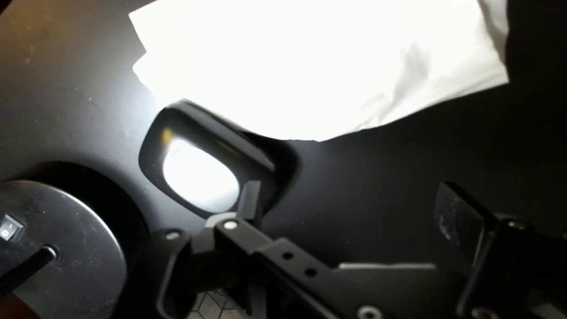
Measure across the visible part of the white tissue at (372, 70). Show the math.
True span ≈ 20.4 cm
Edge pixels: (133, 70), (505, 70)
Span in pixels = 505 − 133 = 372 px
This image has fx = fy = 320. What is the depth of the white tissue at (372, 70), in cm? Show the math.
Distance from the camera = focal length × true span / span in pixels = 320 × 20.4 / 372 = 17.5 cm
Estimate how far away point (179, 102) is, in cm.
20.0
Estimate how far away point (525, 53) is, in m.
0.174
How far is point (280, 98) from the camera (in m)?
0.193
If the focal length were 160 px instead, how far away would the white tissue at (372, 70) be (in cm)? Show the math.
Distance from the camera = focal length × true span / span in pixels = 160 × 20.4 / 372 = 8.8 cm
